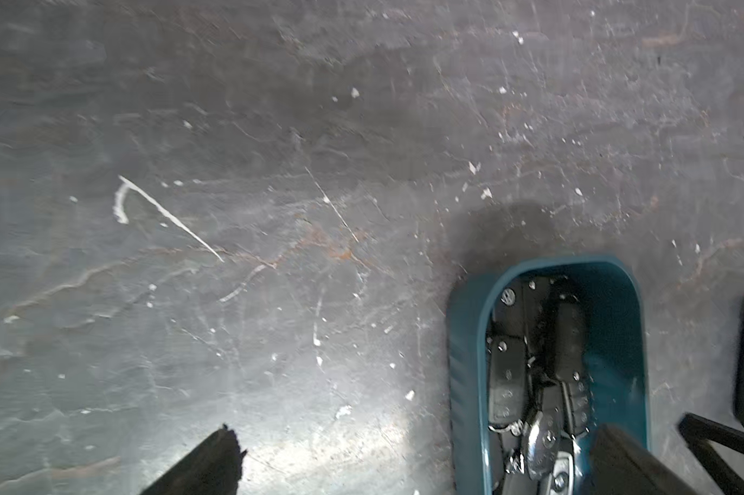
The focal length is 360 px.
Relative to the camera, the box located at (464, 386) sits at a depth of 259 mm.
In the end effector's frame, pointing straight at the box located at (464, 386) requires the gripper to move down.
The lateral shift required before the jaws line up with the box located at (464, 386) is 35 mm right.
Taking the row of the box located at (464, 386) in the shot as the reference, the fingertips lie below it.
